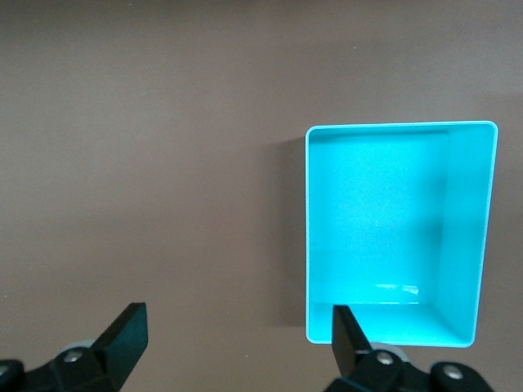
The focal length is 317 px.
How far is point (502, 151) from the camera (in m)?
0.491
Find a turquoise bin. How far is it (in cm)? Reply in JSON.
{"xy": [470, 238], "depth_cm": 44.4}
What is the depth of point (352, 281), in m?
0.549
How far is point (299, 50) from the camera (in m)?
0.492
